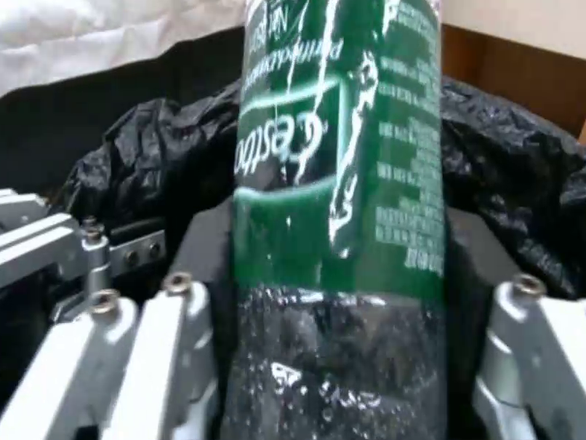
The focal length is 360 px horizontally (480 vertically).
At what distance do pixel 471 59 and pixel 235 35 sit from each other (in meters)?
0.779

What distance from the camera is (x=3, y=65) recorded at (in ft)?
1.469

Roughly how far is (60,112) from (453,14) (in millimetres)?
866

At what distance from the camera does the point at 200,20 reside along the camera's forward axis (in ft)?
1.908

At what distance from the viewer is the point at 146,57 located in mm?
542

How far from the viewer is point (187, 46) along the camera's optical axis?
0.631 metres

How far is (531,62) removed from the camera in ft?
3.340

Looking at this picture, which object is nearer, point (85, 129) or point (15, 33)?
point (15, 33)

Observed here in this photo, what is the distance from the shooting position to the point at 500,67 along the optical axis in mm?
1098

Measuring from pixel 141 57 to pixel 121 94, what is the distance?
75 mm

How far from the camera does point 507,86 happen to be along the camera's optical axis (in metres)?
1.093

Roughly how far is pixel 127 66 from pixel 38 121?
140 millimetres

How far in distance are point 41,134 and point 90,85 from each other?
0.289ft

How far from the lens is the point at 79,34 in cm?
48.0

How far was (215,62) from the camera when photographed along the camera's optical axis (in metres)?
0.679

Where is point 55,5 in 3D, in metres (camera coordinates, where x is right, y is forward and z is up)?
(-0.302, 0.452, 0.205)

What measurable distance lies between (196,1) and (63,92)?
22.3 cm

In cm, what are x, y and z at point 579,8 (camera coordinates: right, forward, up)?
(56.5, 68.4, 31.3)

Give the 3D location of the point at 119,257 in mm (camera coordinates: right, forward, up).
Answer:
(-84, 173, -14)
